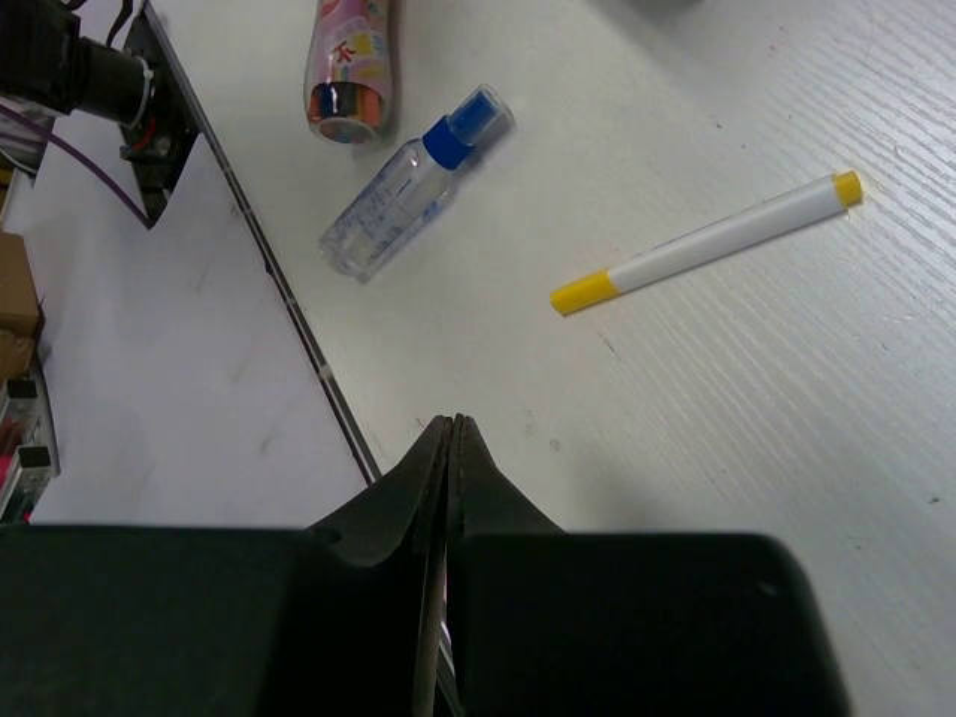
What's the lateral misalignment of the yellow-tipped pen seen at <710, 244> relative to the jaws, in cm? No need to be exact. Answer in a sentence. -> For the fingers to line up with the yellow-tipped pen seen at <710, 244>, the hand should shift 10 cm right.
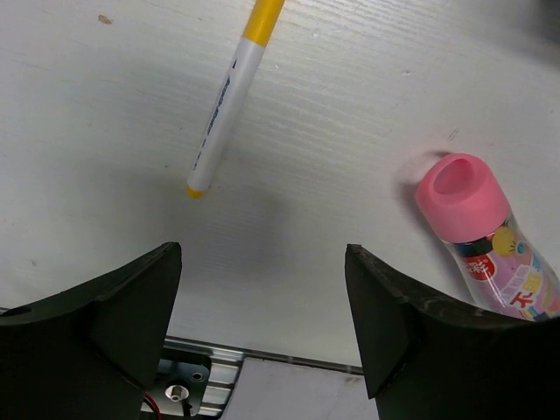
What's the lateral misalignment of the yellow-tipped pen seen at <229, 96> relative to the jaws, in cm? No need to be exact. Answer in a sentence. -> For the fingers to line up with the yellow-tipped pen seen at <229, 96>, the hand should shift 2 cm left.
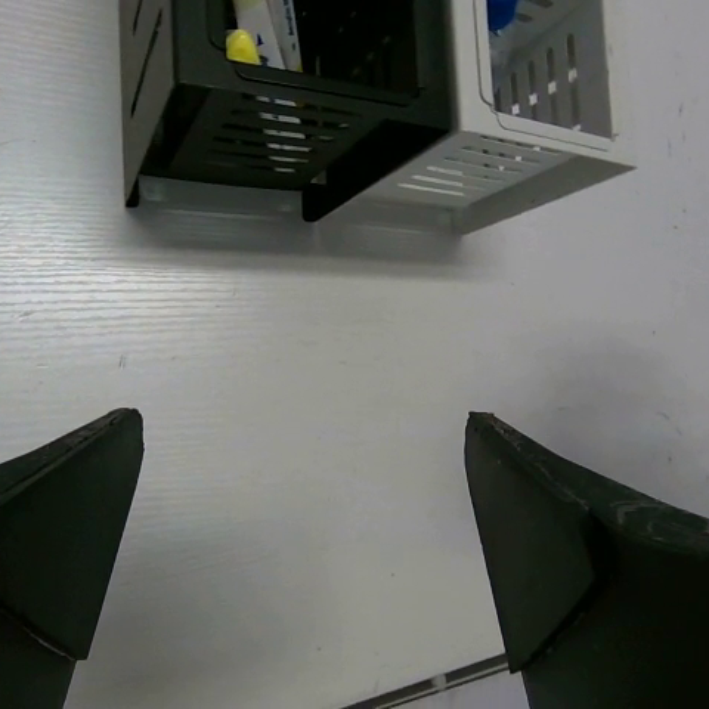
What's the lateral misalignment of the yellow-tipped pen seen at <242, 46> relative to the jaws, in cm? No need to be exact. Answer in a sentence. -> For the fingers to line up with the yellow-tipped pen seen at <242, 46>, the hand should shift 2 cm left.
